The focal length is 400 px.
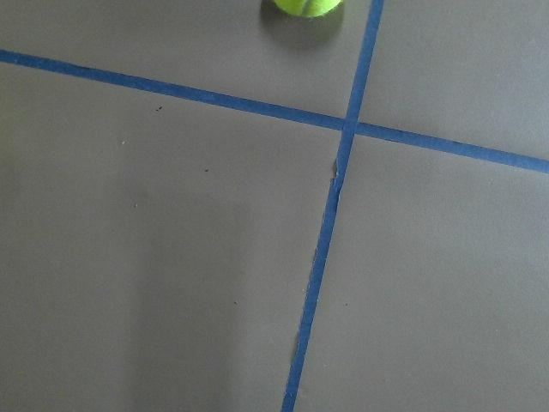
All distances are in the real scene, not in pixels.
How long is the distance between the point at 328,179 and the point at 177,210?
0.130 m

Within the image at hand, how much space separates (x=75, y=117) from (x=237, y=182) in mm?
147

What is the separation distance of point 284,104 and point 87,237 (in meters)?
0.202

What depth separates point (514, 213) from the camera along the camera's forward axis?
0.326m

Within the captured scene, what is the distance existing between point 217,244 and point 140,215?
0.070 metres

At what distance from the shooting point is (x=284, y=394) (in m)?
0.340

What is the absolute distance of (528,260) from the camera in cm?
32.8

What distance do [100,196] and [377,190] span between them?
233 mm

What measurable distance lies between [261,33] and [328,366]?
0.284 m

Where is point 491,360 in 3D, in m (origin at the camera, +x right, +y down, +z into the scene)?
(0.182, 0.131, 0.333)

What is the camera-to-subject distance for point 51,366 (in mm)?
346

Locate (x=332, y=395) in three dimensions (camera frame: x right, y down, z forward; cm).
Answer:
(4.9, 16.3, 33.9)

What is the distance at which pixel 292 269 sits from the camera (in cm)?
33.5

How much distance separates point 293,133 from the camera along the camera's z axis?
329mm

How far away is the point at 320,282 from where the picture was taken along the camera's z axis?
33.5 centimetres

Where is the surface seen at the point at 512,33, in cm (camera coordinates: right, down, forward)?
(19.1, -13.8, 31.9)

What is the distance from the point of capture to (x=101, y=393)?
1.134ft

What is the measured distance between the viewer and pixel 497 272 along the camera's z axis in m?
0.329
